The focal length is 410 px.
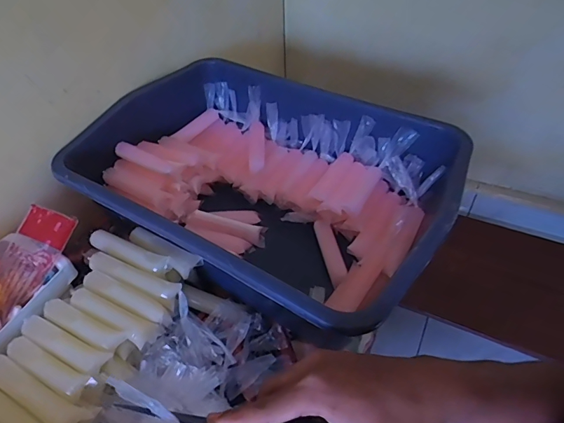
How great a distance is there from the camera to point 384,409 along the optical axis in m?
0.293

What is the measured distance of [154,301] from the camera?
46.7 cm

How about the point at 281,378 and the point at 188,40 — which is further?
the point at 188,40

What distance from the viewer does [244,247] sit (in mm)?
595

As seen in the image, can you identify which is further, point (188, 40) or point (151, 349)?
point (188, 40)

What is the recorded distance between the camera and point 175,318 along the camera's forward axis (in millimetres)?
482

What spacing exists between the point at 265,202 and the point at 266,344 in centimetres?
23.1

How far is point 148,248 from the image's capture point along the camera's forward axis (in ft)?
1.687

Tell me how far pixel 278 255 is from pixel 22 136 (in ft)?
1.265

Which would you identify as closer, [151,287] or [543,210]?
[151,287]

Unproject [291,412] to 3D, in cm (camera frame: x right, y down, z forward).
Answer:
(0.7, 15.1, 30.9)

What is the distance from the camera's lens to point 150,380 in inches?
17.27

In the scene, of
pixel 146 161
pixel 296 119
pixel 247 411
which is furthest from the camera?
pixel 296 119

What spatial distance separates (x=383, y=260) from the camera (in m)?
0.560

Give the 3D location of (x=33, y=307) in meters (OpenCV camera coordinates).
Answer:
(-0.287, 0.111, 0.453)

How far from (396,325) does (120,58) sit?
0.769m

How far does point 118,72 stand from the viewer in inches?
23.83

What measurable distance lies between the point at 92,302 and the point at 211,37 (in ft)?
2.765

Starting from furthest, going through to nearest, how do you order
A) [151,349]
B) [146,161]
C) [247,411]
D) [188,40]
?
[188,40], [146,161], [151,349], [247,411]

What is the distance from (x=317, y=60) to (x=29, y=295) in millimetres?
909

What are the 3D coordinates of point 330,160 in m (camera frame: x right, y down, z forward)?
(0.079, -0.083, 0.678)

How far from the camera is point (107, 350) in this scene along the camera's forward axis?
16.65 inches

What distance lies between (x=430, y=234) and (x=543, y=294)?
2.311ft
